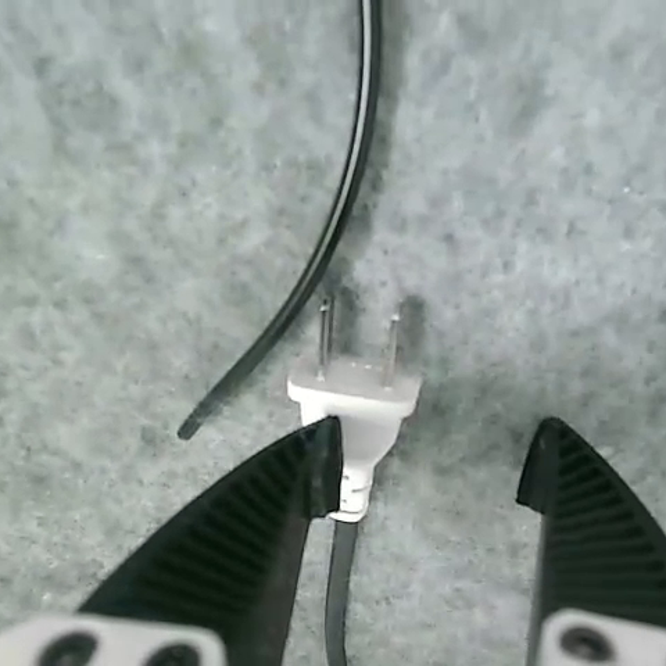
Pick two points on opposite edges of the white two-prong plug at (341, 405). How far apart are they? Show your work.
Actual size ~ 2.3 cm
Endpoints: (288, 381), (398, 431)
Size in pixels = sqrt((398 - 288)**2 + (431 - 381)**2) = 121 px
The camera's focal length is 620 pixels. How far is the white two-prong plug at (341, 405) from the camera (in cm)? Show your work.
Distance from the camera = focal length * actual size / size in pixels = 620 * 2.3 / 121 = 11.8 cm
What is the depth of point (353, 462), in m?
0.12
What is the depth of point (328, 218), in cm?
10.6
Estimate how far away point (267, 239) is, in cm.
11.1
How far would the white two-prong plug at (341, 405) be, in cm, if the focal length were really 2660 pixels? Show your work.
Distance from the camera = focal length * actual size / size in pixels = 2660 * 2.3 / 121 = 50.6 cm
